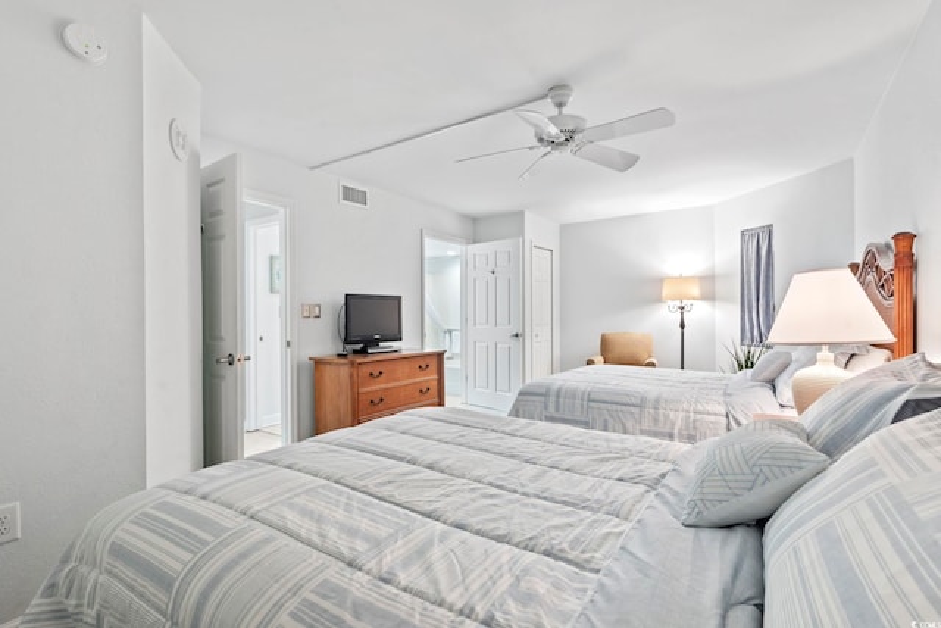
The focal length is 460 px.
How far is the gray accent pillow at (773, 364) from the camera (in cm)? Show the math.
Edges: (785, 350), (755, 382)
Real size ≈ 27.9 cm
Size in the image = √((785 − 755)² + (382 − 350)²) = 44 px
Depth = focal length × real size ÷ size in the image = 460 × 27.9 ÷ 44 = 291.7 cm
